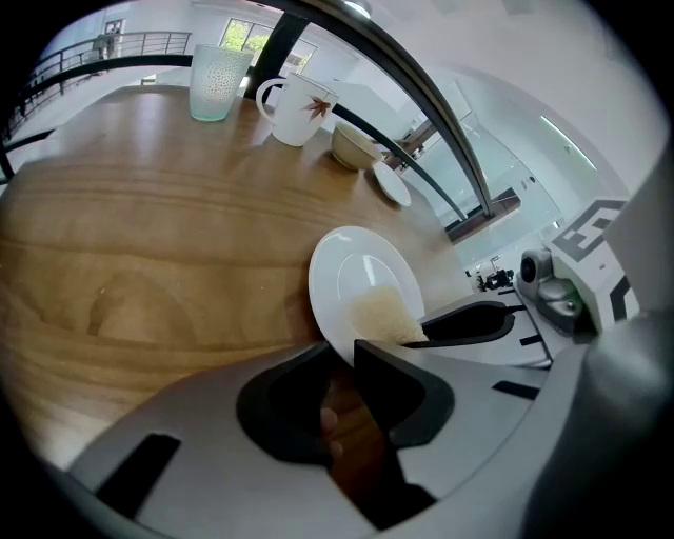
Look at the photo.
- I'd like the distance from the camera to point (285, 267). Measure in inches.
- Approximately 4.8 inches.
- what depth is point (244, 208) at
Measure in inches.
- The camera is 4.8 inches from point (244, 208).
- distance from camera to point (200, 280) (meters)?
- I'd estimate 0.083 meters.
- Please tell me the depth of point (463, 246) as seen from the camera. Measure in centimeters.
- Depth: 314.1 centimeters.
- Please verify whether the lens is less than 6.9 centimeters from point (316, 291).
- no
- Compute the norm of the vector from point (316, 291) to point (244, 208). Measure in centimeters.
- Close to 9.4 centimeters.
